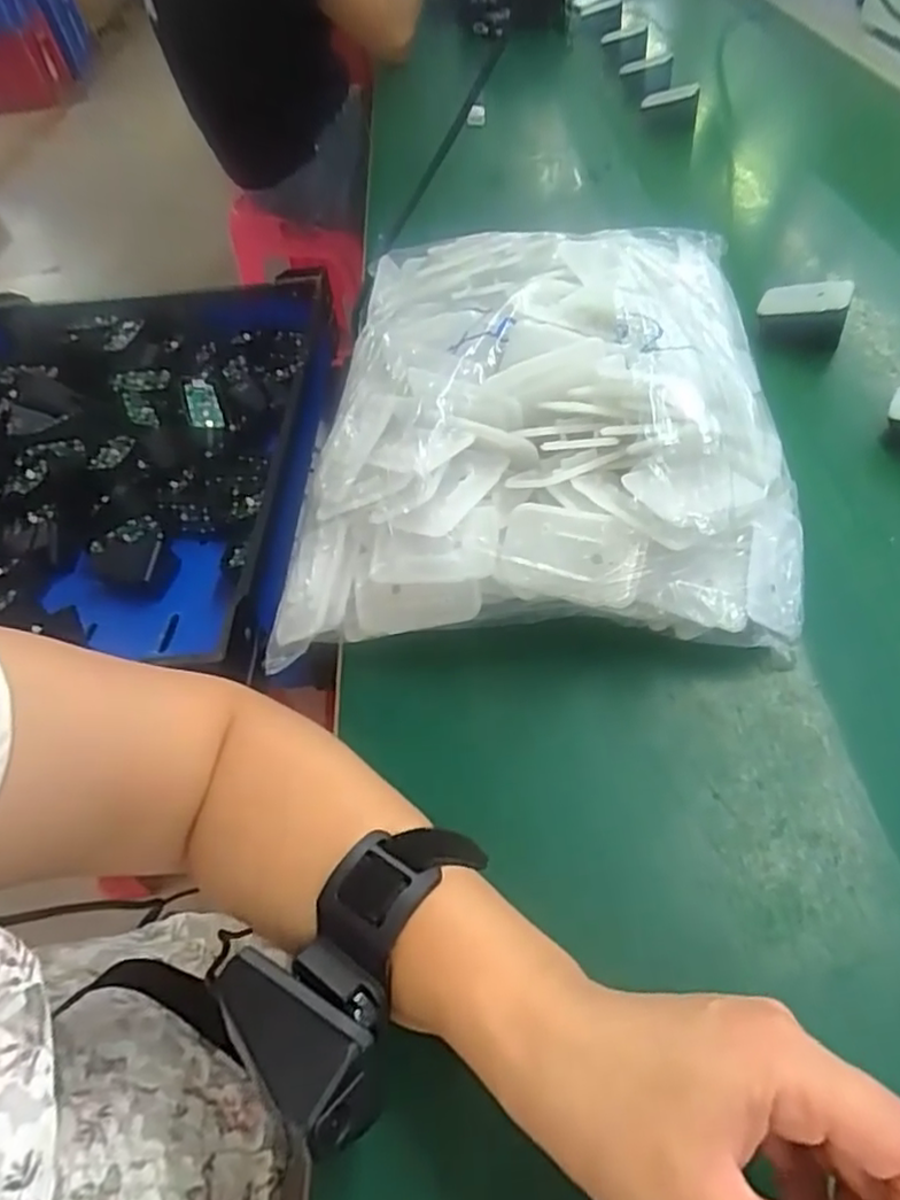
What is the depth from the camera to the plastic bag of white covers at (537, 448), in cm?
42.7
